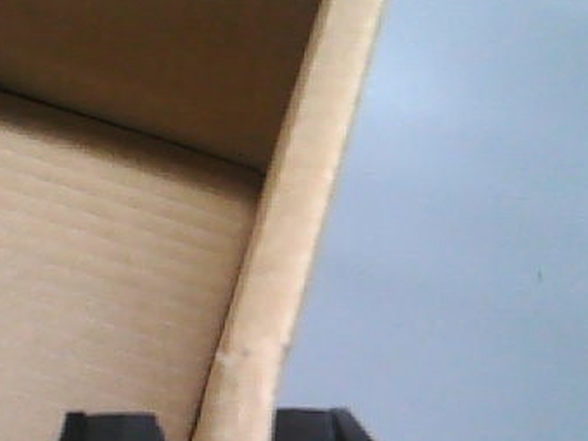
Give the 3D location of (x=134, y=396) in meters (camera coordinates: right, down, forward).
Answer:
(-0.054, 0.060, 0.283)

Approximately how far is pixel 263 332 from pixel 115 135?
0.791 ft

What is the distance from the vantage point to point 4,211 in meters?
0.31

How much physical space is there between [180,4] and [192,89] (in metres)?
0.05

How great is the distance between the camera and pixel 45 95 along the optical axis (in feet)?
1.05

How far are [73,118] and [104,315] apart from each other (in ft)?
0.27

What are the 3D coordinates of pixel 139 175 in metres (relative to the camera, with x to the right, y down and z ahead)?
(-0.059, -0.017, 0.323)

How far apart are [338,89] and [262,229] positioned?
0.075ft

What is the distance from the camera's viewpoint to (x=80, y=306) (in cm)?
29.7

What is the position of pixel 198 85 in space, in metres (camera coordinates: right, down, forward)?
(-0.032, -0.045, 0.286)

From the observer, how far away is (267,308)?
0.10m

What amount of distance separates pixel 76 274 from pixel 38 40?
0.08m

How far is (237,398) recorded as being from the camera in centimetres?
9.7

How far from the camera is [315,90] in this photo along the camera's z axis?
4.61 inches

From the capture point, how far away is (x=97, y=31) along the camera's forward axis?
274mm

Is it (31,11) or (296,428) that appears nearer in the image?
(296,428)

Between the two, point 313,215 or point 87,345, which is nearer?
point 313,215

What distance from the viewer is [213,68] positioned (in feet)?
0.90

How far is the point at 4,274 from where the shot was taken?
29.7 centimetres

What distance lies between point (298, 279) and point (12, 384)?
208 millimetres
